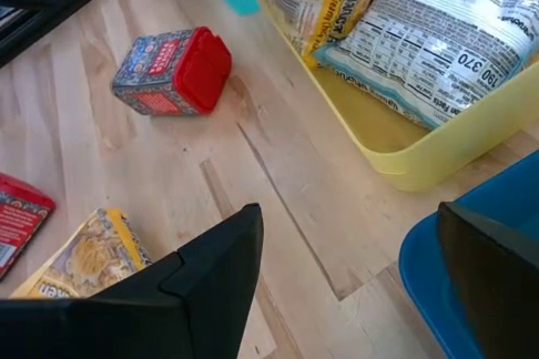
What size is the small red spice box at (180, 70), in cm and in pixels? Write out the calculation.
Actual span ~ 9.6 cm
Edge pixels: (118, 70), (229, 70)
Span in pixels = 229 - 118 = 111 px
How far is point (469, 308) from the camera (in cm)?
9.6
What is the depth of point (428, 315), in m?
0.127
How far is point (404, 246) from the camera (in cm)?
13.9
